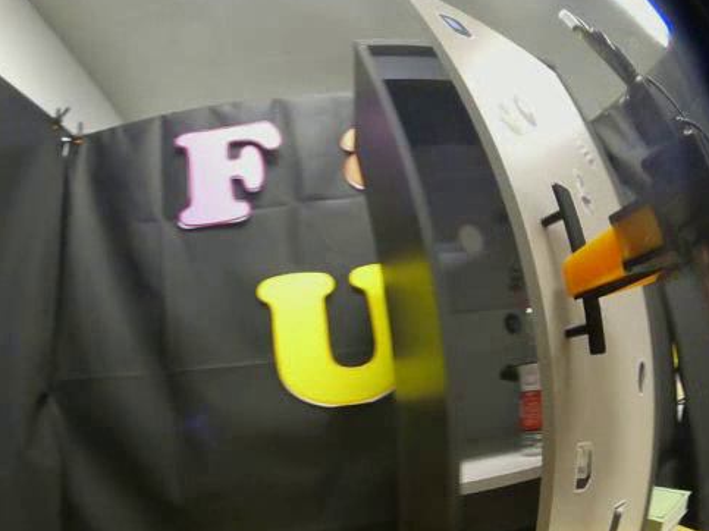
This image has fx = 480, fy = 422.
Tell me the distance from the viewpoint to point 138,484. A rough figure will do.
874 millimetres.
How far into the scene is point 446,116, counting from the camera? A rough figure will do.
781 millimetres.
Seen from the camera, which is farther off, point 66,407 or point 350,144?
Point 350,144.
